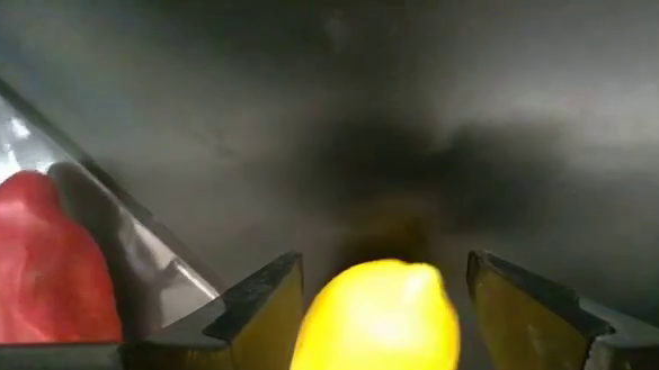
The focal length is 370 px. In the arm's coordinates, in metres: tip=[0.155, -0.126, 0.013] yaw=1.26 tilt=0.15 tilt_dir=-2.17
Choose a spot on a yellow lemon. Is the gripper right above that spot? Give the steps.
Yellow lemon: pixel (376, 354)
Going straight down, the gripper lands at: (396, 232)
Error right in the image ≈ -0.003 m
Error up in the image ≈ -0.018 m
Image right, in the arm's axes = (cos(yaw), sin(yaw)) = (cos(1.26), sin(1.26)) = (0.306, 0.952)
Image up, in the arm's axes = (-sin(yaw), cos(yaw)) = (-0.952, 0.306)
Move = error right × image right + error up × image up = -0.003 × (0.306, 0.952) + (-0.018) × (-0.952, 0.306) = (0.016, -0.008) m
Target = tip + move = (0.155, -0.126) + (0.016, -0.008) = (0.171, -0.134) m
Distance to move = √(0.016² + (-0.008)²) = 0.018 m
Lined up (within 0.02 m)? 0.018 < 0.02, so yes
